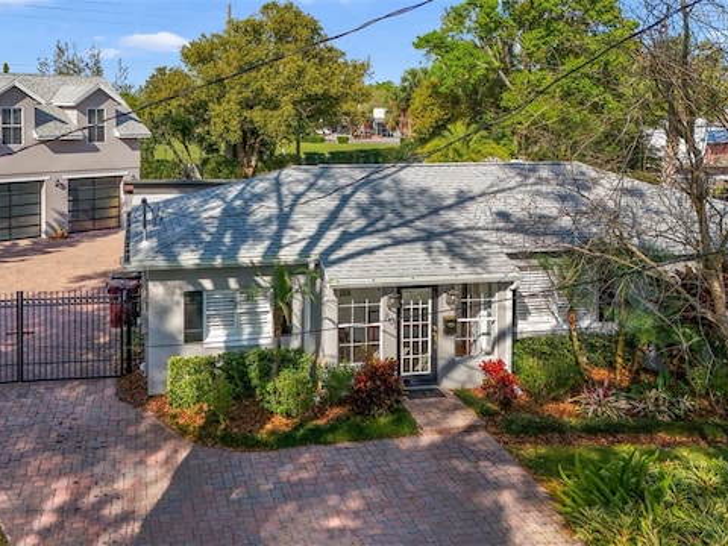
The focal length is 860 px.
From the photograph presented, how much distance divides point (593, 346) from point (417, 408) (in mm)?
4527

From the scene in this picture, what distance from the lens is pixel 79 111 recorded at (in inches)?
1437

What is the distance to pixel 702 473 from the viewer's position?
11439 mm

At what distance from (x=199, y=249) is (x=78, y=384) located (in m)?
3.79

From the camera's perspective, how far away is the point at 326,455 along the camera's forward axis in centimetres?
1403

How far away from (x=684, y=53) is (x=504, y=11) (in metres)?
28.9

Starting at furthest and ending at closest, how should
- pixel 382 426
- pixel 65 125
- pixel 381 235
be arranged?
pixel 65 125, pixel 381 235, pixel 382 426

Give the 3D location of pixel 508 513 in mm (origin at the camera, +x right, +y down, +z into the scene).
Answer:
(2030, 3370, 12139)

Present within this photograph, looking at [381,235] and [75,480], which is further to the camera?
[381,235]

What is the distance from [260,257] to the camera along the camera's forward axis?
651 inches

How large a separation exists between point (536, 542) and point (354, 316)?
6972 mm

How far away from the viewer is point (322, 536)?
11.3 meters

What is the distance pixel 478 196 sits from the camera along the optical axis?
20.5m

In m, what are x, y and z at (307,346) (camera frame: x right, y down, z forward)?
(-1.13, 1.46, 17.13)

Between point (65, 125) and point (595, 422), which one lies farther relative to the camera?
point (65, 125)

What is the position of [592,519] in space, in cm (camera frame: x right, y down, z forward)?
(297, 320, 1127)

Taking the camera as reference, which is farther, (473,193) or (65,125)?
(65,125)

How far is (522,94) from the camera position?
116ft

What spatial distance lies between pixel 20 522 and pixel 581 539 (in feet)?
24.3

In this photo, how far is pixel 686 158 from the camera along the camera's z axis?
40.6ft

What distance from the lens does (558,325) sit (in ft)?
62.3

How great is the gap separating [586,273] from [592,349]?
2262mm

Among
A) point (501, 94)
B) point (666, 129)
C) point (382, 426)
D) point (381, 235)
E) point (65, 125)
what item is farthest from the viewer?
point (501, 94)
